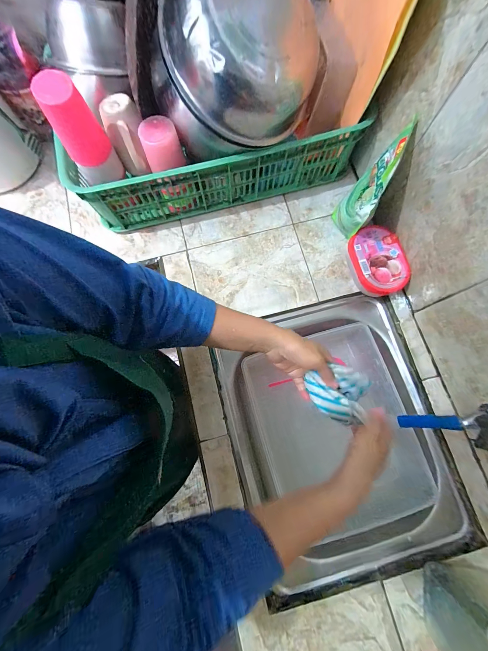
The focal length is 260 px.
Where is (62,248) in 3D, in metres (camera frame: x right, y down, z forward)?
(-0.178, -0.076, 0.252)

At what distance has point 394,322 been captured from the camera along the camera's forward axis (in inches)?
21.36

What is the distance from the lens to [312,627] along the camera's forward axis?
0.42 meters

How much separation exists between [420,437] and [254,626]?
43.6cm

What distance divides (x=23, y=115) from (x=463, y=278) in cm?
94.5

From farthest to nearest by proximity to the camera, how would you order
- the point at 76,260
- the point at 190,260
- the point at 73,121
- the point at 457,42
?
1. the point at 190,260
2. the point at 73,121
3. the point at 457,42
4. the point at 76,260

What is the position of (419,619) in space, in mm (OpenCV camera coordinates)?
(283, 472, 413)

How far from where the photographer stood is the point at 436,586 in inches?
15.49

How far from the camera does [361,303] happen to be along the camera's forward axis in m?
0.57

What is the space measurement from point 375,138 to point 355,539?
76.9 cm

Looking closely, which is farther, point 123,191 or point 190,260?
point 190,260

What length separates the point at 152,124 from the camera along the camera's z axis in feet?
1.44

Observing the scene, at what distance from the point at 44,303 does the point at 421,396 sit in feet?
2.05

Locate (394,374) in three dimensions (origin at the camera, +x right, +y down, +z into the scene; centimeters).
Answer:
(32.2, 10.5, 54.9)

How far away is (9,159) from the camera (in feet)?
1.86

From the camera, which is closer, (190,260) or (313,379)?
(313,379)

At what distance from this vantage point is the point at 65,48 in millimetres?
457

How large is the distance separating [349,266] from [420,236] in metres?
0.14

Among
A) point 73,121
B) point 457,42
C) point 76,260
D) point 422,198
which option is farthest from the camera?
point 422,198

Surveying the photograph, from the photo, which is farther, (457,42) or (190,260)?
(190,260)

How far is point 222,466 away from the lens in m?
0.47

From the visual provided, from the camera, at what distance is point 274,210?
59.6 cm

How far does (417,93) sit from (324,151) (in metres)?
0.16
